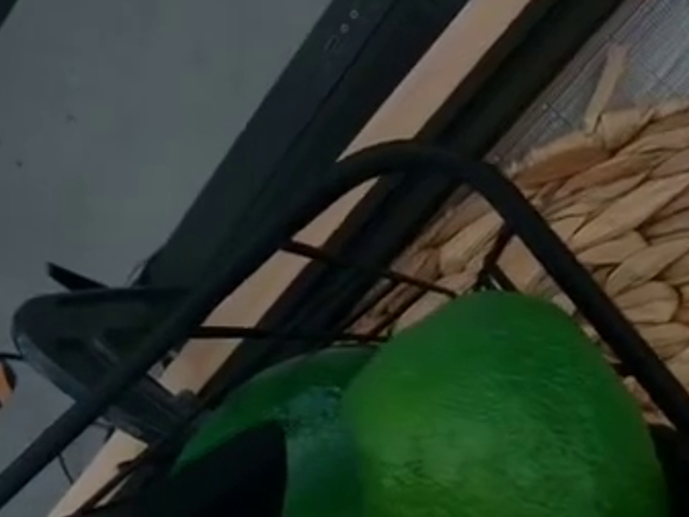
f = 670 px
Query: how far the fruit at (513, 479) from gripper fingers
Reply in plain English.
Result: The fruit at (513, 479) is located 1.1 inches from the end effector's fingertips.
